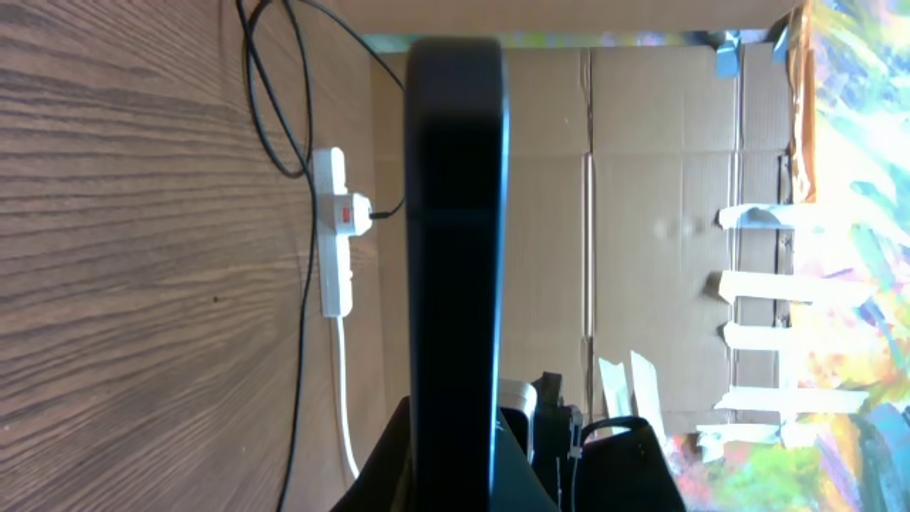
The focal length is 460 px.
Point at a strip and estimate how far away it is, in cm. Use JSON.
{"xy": [801, 289], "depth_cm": 97.8}
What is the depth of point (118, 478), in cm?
22.5
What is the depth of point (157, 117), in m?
0.263
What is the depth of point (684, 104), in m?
0.940
